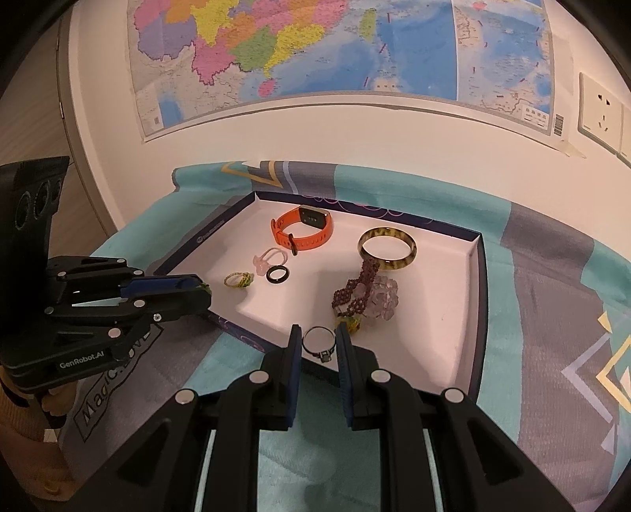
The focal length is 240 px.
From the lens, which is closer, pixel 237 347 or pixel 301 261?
pixel 237 347

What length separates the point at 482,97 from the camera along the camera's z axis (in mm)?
180

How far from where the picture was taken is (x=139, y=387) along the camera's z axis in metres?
0.156

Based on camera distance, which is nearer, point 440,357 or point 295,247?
point 440,357

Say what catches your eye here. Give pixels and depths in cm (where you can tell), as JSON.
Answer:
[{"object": "yellow-green beaded ring", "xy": [238, 279]}, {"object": "silver ring", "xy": [318, 344]}, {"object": "orange watch", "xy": [304, 232]}, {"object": "pale flower", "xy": [367, 297], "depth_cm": 18.4}, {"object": "black ring", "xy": [277, 273]}, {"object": "shallow white-lined box", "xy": [469, 315], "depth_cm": 17.8}]

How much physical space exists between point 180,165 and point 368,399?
659 mm

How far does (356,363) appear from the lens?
0.090 m

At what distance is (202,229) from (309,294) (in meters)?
0.159

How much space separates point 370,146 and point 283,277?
0.221 meters

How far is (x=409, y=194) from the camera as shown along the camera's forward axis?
0.978 feet

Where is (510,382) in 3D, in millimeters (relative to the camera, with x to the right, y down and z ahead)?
(150, 86, 129)

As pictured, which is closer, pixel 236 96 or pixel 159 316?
pixel 159 316

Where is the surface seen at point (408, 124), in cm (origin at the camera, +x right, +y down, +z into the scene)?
(11.9, -19.2, 25.5)

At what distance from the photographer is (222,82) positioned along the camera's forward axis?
1.028 feet

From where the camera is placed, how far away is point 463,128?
0.222 m

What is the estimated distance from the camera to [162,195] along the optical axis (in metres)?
0.640

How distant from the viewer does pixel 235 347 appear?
185 millimetres

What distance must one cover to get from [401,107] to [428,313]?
0.254m
